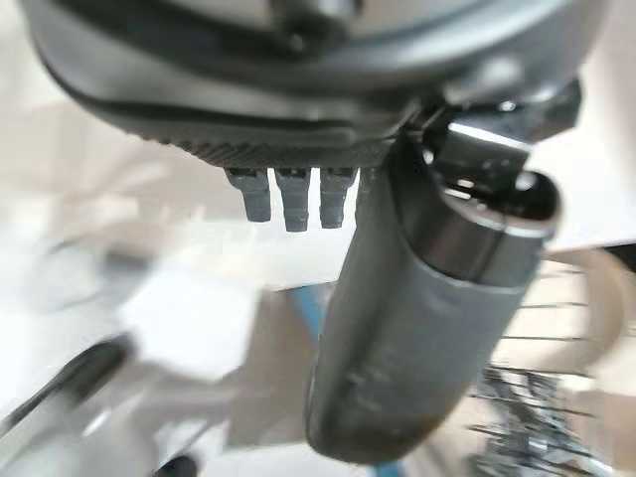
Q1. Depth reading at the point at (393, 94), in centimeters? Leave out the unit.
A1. 5

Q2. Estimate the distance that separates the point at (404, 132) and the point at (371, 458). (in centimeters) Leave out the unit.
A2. 8

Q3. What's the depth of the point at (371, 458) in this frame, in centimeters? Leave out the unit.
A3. 8

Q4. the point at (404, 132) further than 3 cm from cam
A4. yes

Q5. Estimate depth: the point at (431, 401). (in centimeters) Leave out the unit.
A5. 7

